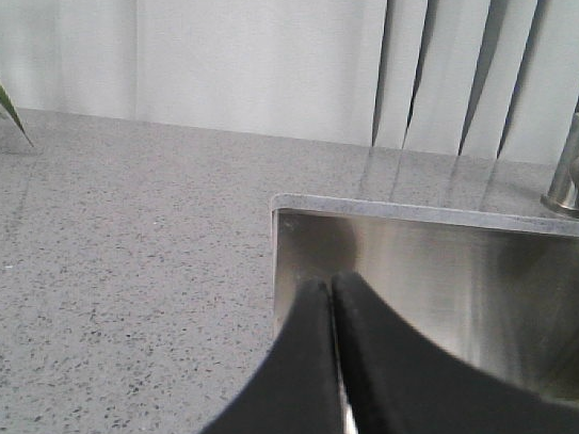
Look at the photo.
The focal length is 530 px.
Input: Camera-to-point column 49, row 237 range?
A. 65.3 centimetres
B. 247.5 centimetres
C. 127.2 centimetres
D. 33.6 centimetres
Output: D.
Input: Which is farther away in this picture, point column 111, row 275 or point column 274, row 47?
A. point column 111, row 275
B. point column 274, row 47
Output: B.
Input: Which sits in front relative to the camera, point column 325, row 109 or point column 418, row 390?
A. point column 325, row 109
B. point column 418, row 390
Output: B.
